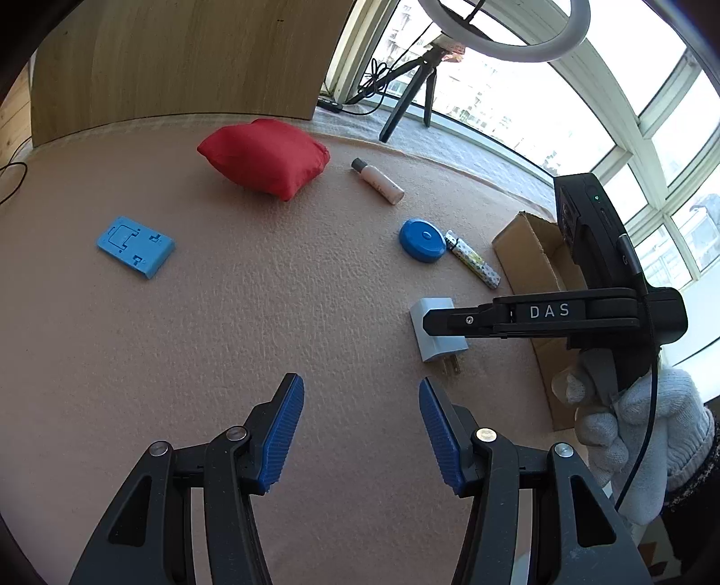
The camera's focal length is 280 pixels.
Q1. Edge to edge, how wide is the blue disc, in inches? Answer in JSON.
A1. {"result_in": 1.9}

